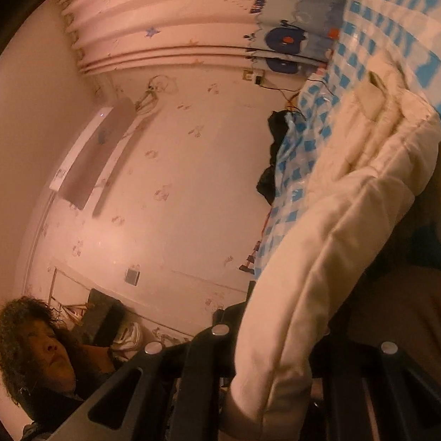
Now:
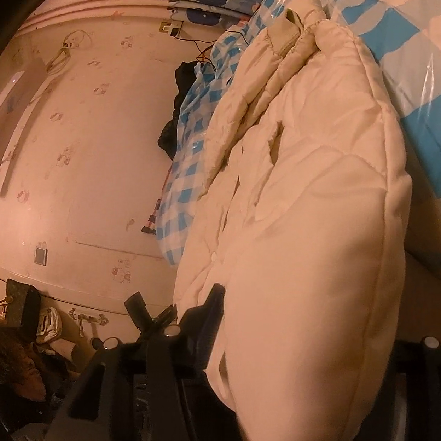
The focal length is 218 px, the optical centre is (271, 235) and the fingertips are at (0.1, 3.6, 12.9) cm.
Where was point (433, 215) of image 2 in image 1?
out of view
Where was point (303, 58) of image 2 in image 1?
[393, 124]
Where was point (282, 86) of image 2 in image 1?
[378, 149]
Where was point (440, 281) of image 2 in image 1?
out of view
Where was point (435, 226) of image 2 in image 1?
out of view
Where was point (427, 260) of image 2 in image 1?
out of view
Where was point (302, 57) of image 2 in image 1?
[392, 123]
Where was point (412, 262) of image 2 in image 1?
out of view
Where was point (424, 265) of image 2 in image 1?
out of view
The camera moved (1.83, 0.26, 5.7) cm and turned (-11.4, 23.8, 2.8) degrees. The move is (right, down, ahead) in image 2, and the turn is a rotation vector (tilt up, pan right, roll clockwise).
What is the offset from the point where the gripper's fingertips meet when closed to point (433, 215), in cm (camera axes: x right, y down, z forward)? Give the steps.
Same point in image 1: out of view, so can't triangulate
Estimated depth ≈ 11.4 cm
Right of the camera ≈ 10.7 cm
Down from the camera ≈ -1.3 cm
From the fingertips = (right, down, depth) - fingertips = (10.7, -1.3, 11.4) - (0.1, 3.6, 12.9) = (10.6, -4.9, -1.5) cm
Is that point where the fingertips would close? no
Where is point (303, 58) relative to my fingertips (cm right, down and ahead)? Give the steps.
Same point in image 1: (393, 124)
Lens distortion: too large to triangulate
Estimated depth ≈ 19.6 cm
Right of the camera ≈ 3.9 cm
Down from the camera ≈ -21.3 cm
From the fingertips = (right, down, depth) - fingertips = (3.9, -21.3, 19.6) - (0.1, 3.6, 12.9) = (3.8, -24.9, 6.7) cm
Is that point where the fingertips would close? no
